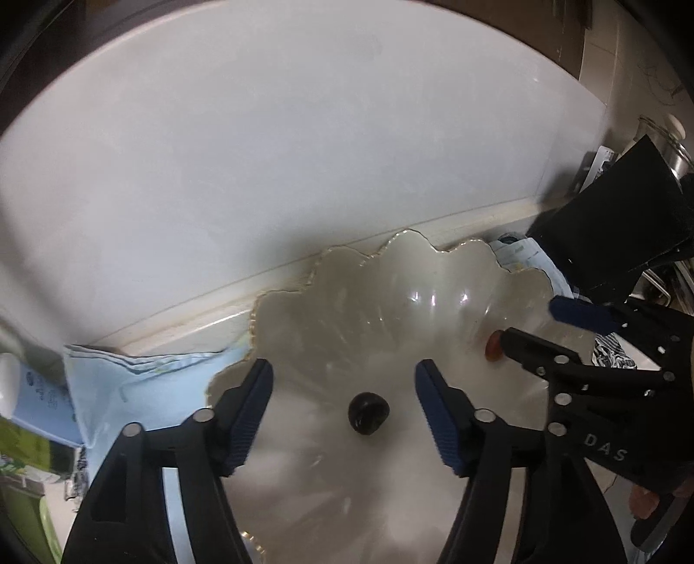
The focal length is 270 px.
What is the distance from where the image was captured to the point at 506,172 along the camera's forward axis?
21.9 cm

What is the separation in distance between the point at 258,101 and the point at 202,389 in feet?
0.671

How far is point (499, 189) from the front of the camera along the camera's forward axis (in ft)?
0.773

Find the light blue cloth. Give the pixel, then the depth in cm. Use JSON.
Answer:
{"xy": [143, 382], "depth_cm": 17.6}

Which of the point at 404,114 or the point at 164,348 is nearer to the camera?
the point at 404,114

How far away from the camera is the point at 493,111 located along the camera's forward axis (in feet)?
0.501

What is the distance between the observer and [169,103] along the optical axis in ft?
0.262

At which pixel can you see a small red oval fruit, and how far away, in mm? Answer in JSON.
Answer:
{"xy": [493, 347], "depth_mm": 195}

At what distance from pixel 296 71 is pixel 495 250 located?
9.63 inches

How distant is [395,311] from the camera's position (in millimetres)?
208

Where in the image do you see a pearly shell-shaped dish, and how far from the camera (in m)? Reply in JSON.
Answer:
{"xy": [347, 277], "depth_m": 0.193}

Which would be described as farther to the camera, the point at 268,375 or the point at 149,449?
the point at 268,375

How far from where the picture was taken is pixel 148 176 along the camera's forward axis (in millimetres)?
102

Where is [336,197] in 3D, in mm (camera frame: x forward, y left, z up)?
(172, 5, 66)

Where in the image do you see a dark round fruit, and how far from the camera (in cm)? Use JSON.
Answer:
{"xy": [368, 411], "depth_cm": 16.0}

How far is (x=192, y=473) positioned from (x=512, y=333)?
157 mm

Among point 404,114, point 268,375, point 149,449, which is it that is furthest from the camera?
point 404,114

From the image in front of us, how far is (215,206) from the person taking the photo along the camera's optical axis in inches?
5.39

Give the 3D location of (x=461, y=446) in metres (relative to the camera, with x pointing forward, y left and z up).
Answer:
(0.066, -0.036, -0.046)

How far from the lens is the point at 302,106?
0.113 m

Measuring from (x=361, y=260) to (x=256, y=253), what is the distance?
7.7 cm
